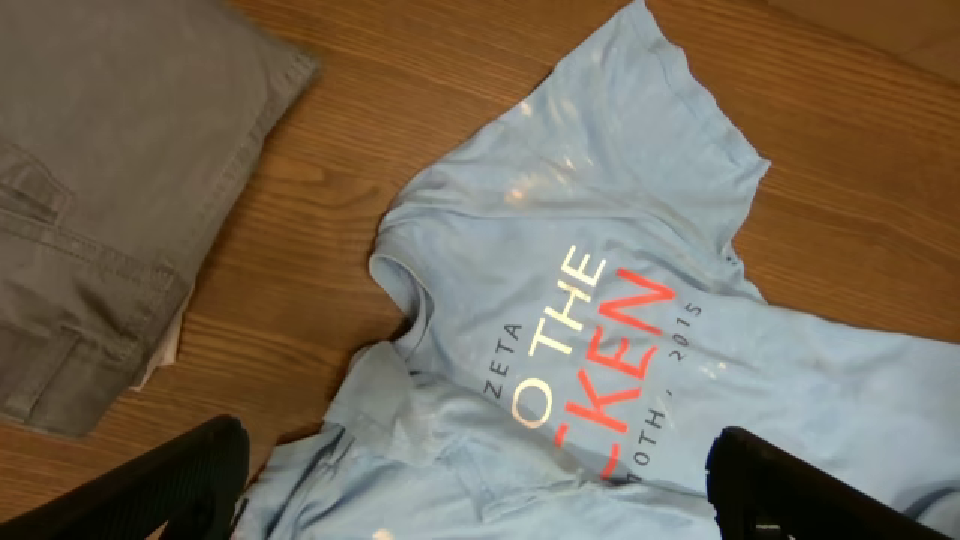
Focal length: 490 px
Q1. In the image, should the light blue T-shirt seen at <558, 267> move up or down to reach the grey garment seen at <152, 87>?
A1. up

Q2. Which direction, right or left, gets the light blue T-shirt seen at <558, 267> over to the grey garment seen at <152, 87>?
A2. left

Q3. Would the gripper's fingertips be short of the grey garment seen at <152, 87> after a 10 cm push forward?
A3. yes

